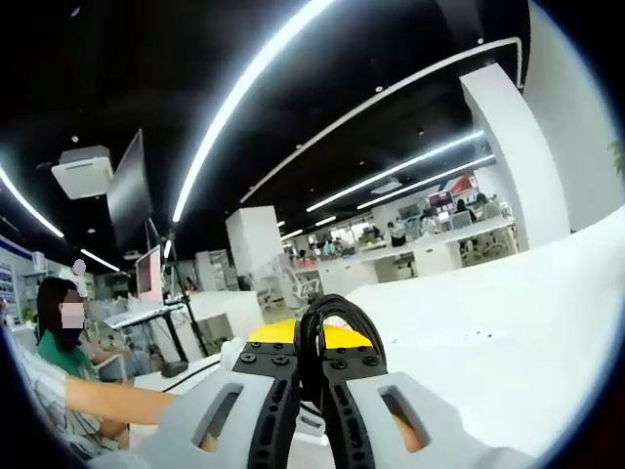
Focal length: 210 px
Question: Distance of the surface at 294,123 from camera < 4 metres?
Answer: yes

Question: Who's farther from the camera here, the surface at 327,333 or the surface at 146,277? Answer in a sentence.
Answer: Of the surface at 327,333 and the surface at 146,277, the camera is farther from the surface at 146,277.

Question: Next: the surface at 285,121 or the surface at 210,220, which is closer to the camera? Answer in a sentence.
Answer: In the depth comparison of the surface at 285,121 and the surface at 210,220, the closer one is the surface at 285,121.

